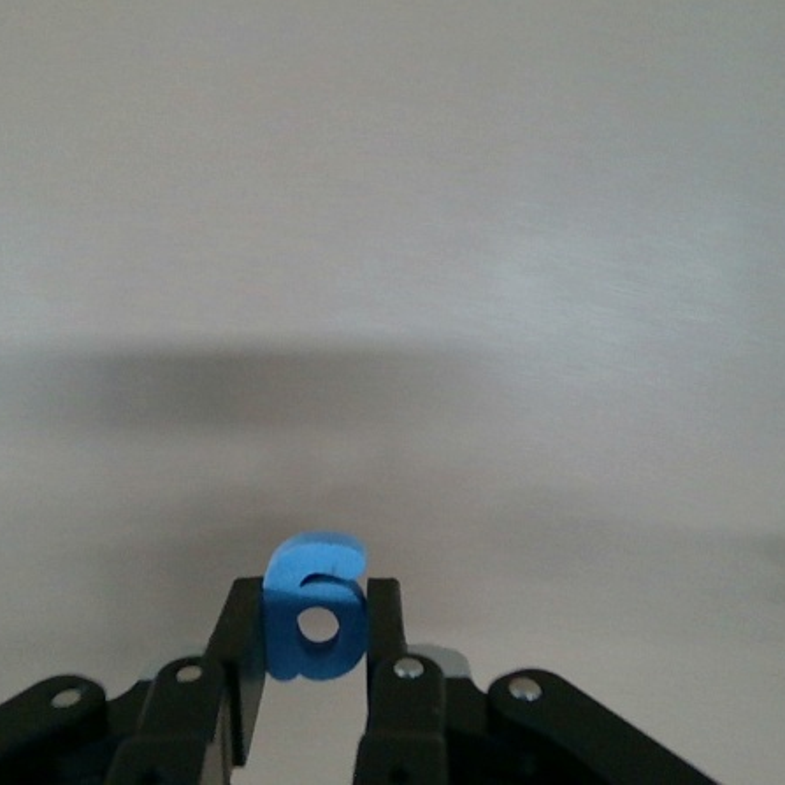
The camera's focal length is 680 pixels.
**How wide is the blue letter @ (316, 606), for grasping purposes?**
~2.2cm

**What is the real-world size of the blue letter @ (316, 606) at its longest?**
~3.3cm

